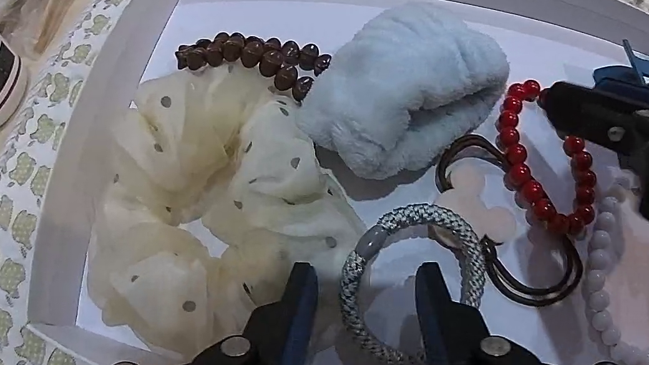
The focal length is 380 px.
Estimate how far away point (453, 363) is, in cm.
7.5
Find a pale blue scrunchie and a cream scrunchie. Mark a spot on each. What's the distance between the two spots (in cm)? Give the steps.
Pale blue scrunchie: pixel (417, 78), depth ≈ 12.3 cm
Cream scrunchie: pixel (213, 146), depth ≈ 12.5 cm
Offset across the image ≈ 7.4 cm
Depth offset = 12.5 - 12.3 = 0.2 cm
Distance = √(offset across the image² + depth offset²) = √(7.4² + 0.2²) = 7.4 cm
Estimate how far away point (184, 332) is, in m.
0.10
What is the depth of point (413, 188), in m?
0.16
